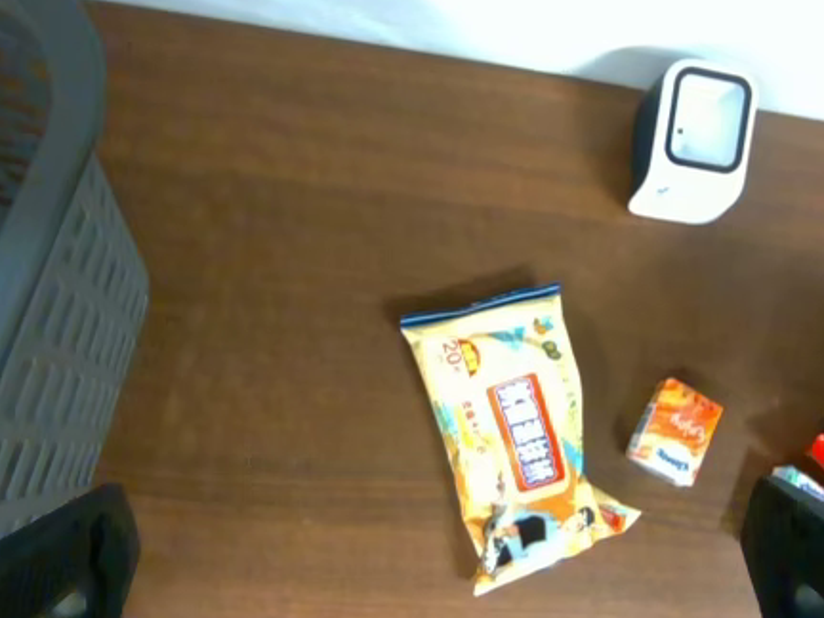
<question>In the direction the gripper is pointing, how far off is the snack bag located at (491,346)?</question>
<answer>about 36.1 cm</answer>
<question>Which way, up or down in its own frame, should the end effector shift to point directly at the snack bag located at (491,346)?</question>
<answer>down</answer>
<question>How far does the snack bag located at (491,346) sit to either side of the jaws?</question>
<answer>right 3.6 cm</answer>
